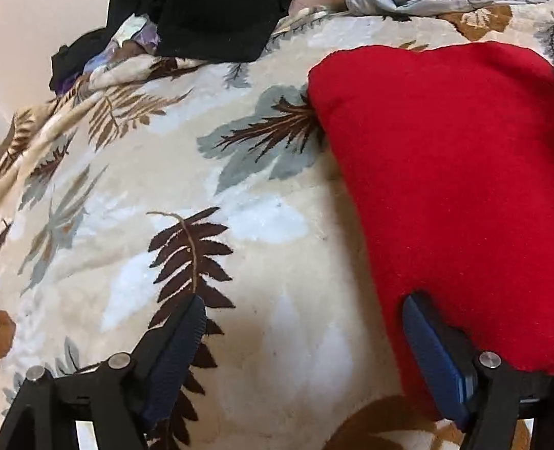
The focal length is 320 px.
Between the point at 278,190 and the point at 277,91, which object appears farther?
the point at 277,91

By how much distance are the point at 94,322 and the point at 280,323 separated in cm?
13.6

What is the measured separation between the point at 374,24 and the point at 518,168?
0.322 metres

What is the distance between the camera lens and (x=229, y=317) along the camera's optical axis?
175 millimetres

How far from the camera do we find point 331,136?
179 mm

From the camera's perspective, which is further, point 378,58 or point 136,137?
point 136,137

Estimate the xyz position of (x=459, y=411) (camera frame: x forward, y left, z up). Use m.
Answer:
(0.059, -0.045, -0.048)

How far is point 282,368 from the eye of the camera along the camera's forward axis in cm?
14.9

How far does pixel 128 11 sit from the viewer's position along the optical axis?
0.507 meters

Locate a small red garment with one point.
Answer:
[482, 189]

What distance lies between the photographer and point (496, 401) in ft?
0.169

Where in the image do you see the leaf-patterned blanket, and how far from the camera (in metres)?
(149, 194), 0.255 metres

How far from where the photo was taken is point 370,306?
15.3 centimetres

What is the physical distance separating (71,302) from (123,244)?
0.211 feet

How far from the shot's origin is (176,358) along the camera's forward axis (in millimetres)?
86

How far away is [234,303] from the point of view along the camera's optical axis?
0.179 metres

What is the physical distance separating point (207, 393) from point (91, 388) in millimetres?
103

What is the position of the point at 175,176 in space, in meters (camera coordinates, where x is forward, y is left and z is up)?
(0.260, 0.088, 0.041)

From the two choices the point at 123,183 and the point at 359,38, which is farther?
the point at 359,38
